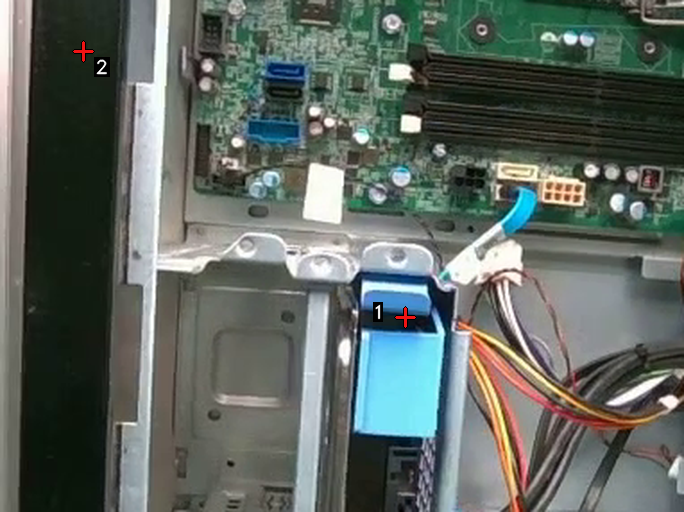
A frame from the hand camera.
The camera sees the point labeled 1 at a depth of 0.180 metres.
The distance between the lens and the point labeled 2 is 0.157 metres.
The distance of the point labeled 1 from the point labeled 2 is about 0.096 metres.
